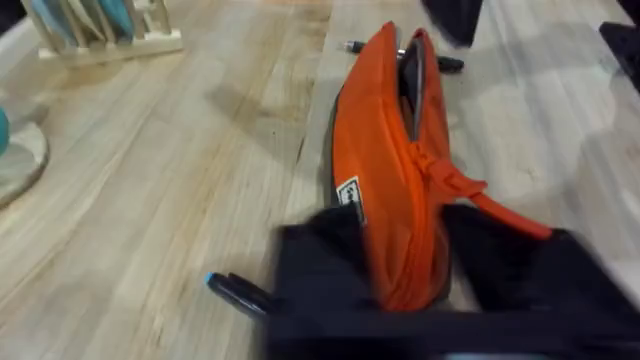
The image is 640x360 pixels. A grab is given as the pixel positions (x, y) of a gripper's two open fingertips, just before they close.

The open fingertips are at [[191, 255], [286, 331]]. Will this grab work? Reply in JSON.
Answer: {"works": true}

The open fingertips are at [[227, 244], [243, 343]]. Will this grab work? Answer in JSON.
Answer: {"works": false, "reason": "slips"}

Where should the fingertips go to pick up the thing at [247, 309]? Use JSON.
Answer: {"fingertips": [[191, 264], [281, 323]]}

